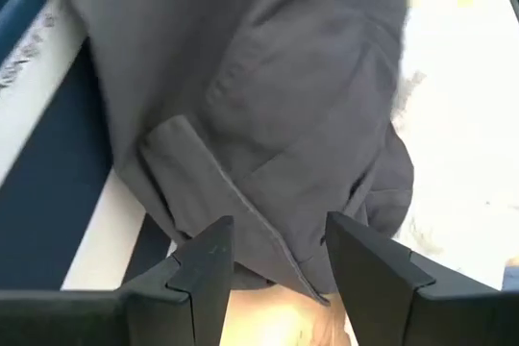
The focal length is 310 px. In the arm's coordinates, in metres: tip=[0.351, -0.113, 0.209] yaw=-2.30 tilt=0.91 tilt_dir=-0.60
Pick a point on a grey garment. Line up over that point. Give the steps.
Grey garment: at (250, 83)
Going straight down, the gripper lands at: (303, 314)
Gap right in the picture ≈ -0.014 m
Gap up in the picture ≈ 0.089 m
Picture right, in the arm's axes = (cos(yaw), sin(yaw)) = (cos(-2.30), sin(-2.30)) = (-0.666, -0.746)
Picture up, in the arm's axes = (-sin(yaw), cos(yaw)) = (0.746, -0.666)
Move = gap right * picture right + gap up * picture up = -0.014 * (-0.666, -0.746) + 0.089 * (0.746, -0.666) = (0.076, -0.049) m
Goal = tip + move = (0.351, -0.113) + (0.076, -0.049) = (0.427, -0.162) m
Length of the move = sqrt(0.076^2 + (-0.049)^2) = 0.090 m
Lined up to begin with (within 0.02 m)? 0.090 >= 0.02, so no
